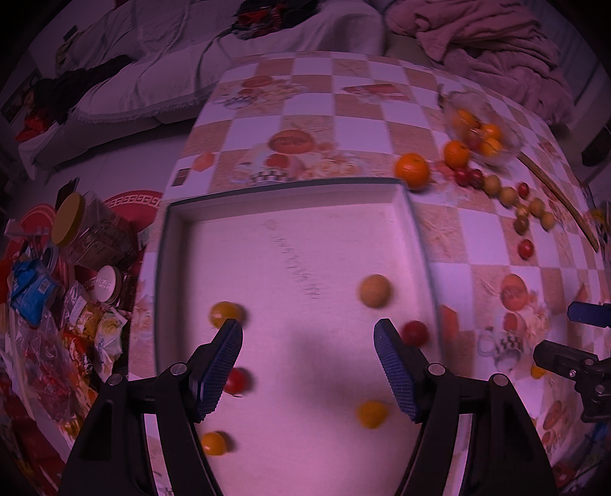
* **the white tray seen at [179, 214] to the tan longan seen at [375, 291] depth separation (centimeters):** 2.8
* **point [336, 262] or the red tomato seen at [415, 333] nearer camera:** red tomato seen at [415, 333]
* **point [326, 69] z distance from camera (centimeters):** 29.8
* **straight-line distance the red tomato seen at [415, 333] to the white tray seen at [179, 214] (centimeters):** 22.1
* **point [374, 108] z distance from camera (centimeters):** 26.3
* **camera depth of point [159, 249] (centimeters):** 16.7
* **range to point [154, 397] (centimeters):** 5.4
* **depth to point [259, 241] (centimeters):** 19.9
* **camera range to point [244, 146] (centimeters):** 24.2
